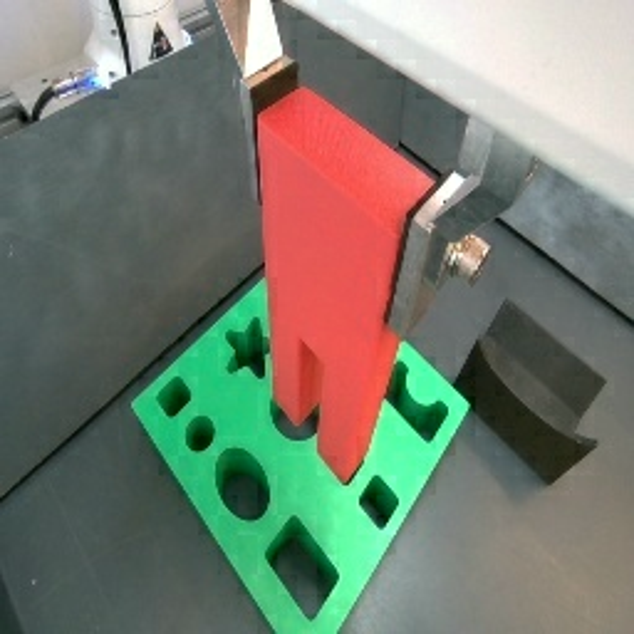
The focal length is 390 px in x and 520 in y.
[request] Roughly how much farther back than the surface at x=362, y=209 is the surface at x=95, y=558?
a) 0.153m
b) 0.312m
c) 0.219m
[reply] c) 0.219m
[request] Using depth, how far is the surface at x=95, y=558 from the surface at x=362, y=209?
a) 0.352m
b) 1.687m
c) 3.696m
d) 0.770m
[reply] a) 0.352m
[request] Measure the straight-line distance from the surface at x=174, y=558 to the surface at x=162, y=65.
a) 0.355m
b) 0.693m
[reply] a) 0.355m
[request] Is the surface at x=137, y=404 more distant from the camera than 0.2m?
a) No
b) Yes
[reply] b) Yes
